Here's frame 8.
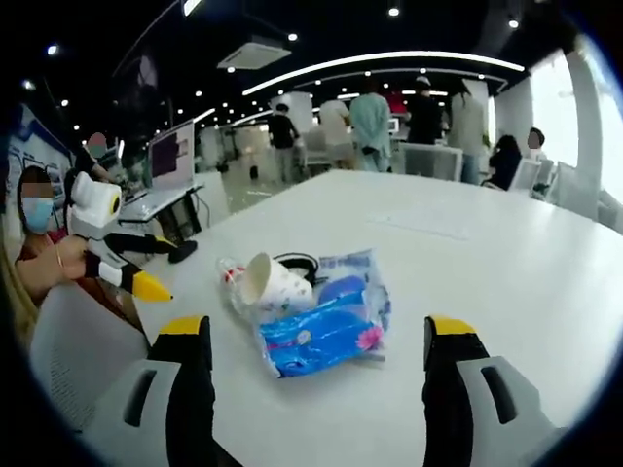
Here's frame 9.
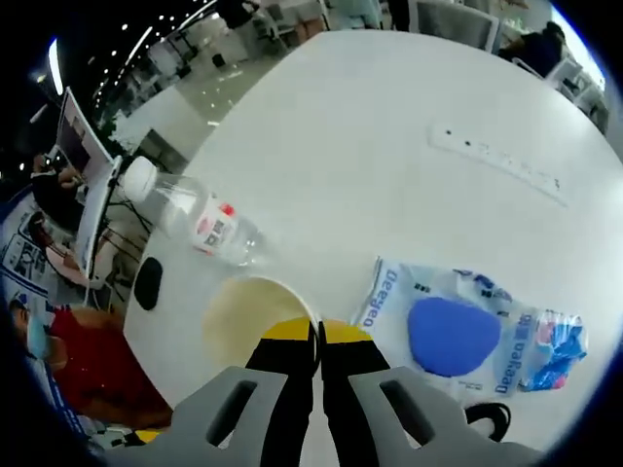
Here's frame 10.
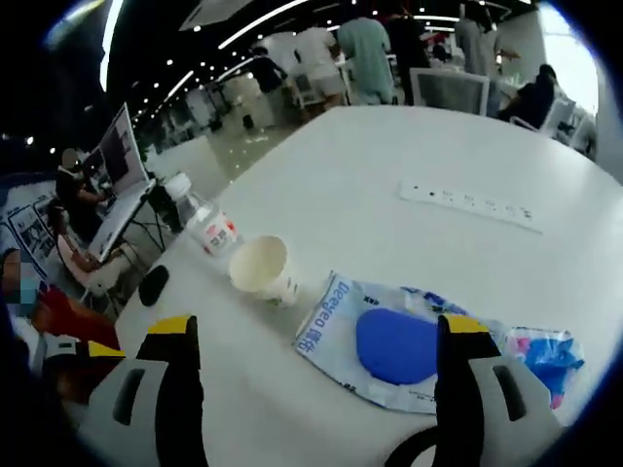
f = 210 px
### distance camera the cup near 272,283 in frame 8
The depth is 8.9 inches.

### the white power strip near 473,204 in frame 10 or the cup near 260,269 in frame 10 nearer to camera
The cup is closer.

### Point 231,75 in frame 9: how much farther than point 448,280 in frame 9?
Point 231,75 in frame 9 sits 92.2 inches further back.

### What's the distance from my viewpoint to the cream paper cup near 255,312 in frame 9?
That's 4.6 inches.

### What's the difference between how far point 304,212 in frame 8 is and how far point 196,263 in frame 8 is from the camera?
That's about 8.2 inches.

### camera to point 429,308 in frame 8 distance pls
Point 429,308 in frame 8 sits about 10.3 inches away.

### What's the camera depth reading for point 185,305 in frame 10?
It's roughly 11.3 inches from the lens.

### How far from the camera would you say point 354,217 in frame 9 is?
Point 354,217 in frame 9 sits about 9.1 inches away.

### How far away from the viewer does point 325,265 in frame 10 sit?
10.9 inches from the camera.

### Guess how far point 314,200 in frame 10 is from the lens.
The depth is 15.1 inches.

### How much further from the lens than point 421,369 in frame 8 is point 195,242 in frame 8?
Point 195,242 in frame 8 is farther by 12.8 inches.

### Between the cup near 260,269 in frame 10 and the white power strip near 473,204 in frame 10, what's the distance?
Best guess: 13.3 inches.

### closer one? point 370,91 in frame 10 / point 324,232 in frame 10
Point 324,232 in frame 10 is nearer the lens.

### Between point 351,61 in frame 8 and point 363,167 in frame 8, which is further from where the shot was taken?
Point 351,61 in frame 8.

